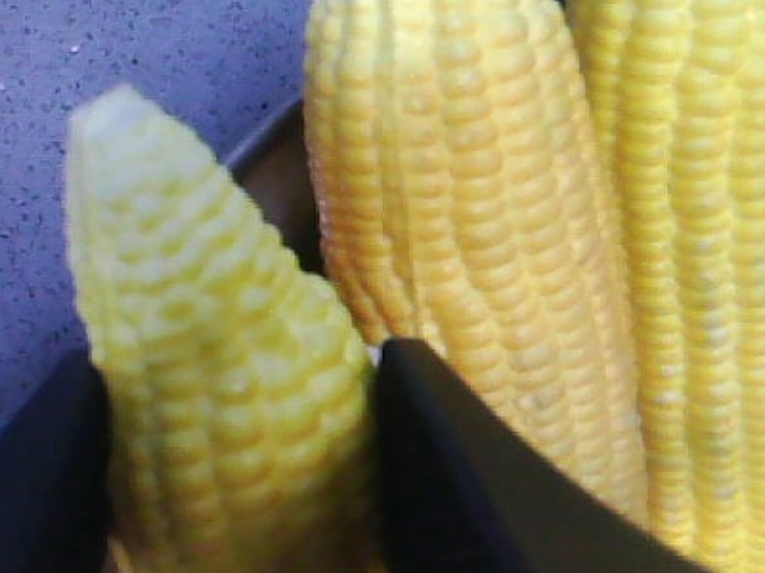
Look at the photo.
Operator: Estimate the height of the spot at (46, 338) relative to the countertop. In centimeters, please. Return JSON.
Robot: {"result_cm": 0.0}
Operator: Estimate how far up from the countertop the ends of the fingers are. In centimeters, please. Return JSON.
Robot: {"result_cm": 16.4}
